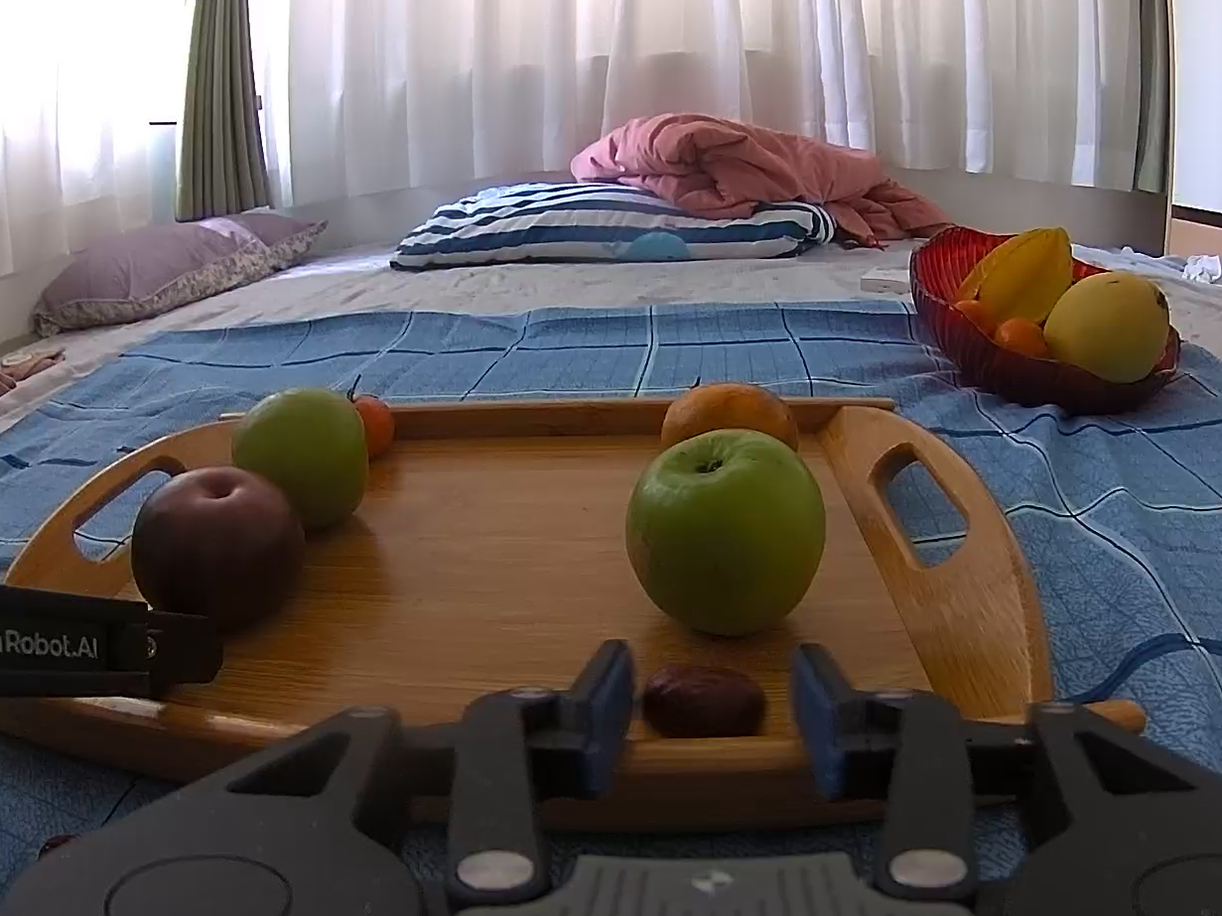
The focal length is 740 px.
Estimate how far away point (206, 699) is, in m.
0.179
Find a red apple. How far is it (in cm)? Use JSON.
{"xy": [218, 539], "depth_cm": 19.5}
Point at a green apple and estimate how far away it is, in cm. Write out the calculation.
Location: (726, 512)
Edge pixels: (725, 430), (725, 634)
Apparent size = 634 - 430 = 204 px
Physical size ≈ 5.8 cm
Depth = focal length * physical size / apparent size = 740 * 5.8 / 204 = 21.0 cm
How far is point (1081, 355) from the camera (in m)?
0.435
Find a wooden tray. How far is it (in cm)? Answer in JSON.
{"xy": [477, 570], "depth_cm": 25.3}
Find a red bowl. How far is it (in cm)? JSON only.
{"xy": [952, 252], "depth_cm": 55.0}
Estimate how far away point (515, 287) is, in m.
0.890
